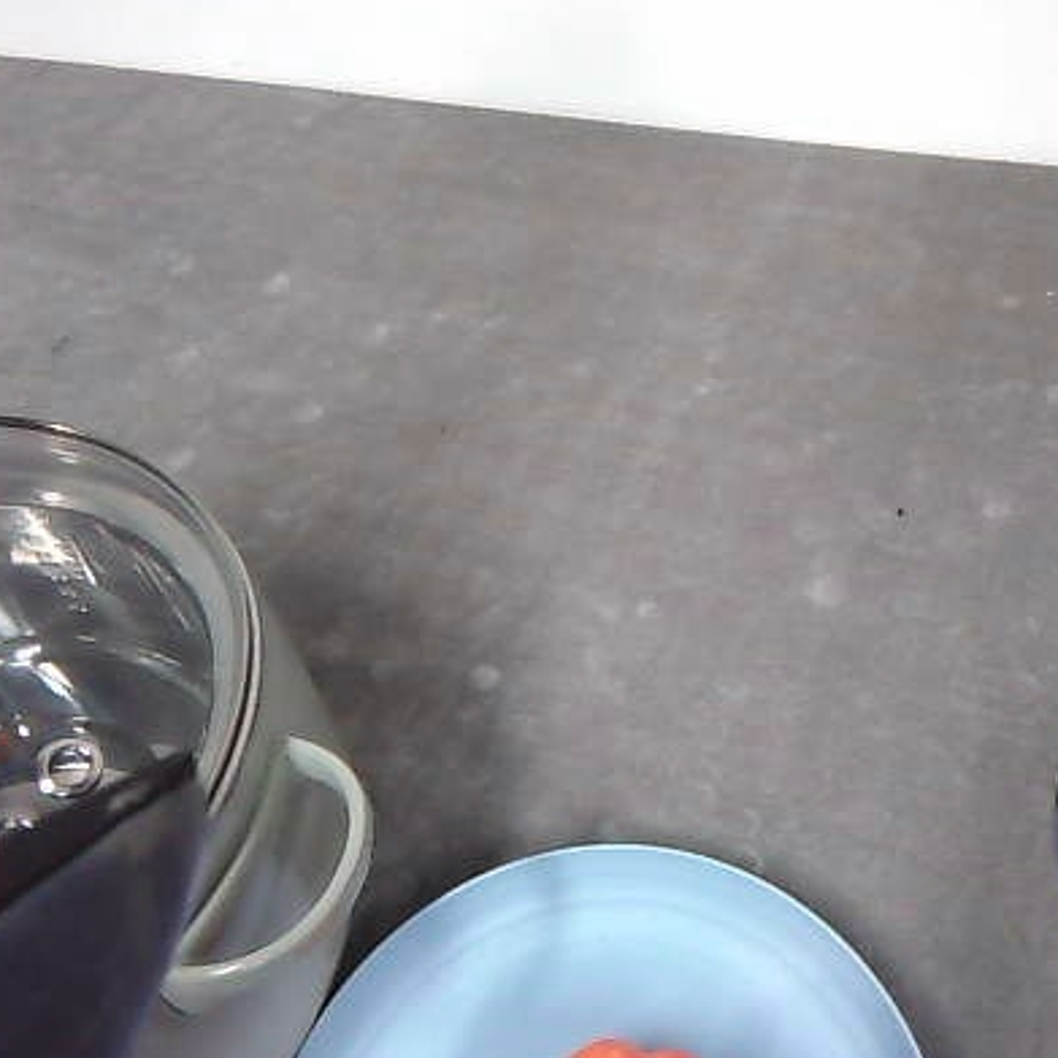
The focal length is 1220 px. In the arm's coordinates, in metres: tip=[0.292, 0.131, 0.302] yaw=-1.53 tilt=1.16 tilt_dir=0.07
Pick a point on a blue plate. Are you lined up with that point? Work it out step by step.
Blue plate: at (648, 945)
Going straight down, the gripper lands: below the image
Error right in the image ≈ -0.007 m
Error up in the image ≈ 0.120 m
Image right, in the arm's axes = (cos(yaw), sin(yaw)) = (cos(-1.53), sin(-1.53)) = (0.041, -0.999)
Image up, in the arm's axes = (-sin(yaw), cos(yaw)) = (0.999, 0.041)
Move = error right × image right + error up × image up = -0.007 × (0.041, -0.999) + 0.120 × (0.999, 0.041) = (0.120, 0.012) m
Target = tip + move = (0.292, 0.131) + (0.120, 0.012) = (0.412, 0.143) m
Length of the move = √(0.120² + 0.012²) = 0.121 m
Lined up (within 0.02 m)? 0.121 ≥ 0.02, so no
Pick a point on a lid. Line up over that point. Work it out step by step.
Lid: at (4, 621)
Going straight down, the gripper lands: below the image
Error right in the image ≈ -0.228 m
Error up in the image ≈ 0.205 m
Image right, in the arm's axes = (cos(yaw), sin(yaw)) = (cos(-1.53), sin(-1.53)) = (0.041, -0.999)
Image up, in the arm's axes = (-sin(yaw), cos(yaw)) = (0.999, 0.041)
Move = error right × image right + error up × image up = -0.228 × (0.041, -0.999) + 0.205 × (0.999, 0.041) = (0.195, 0.236) m
Target = tip + move = (0.292, 0.131) + (0.195, 0.236) = (0.487, 0.367) m
Length of the move = √(0.195² + 0.236²) = 0.306 m
Lined up to begin with (within 0.02 m)? 0.306 ≥ 0.02, so no
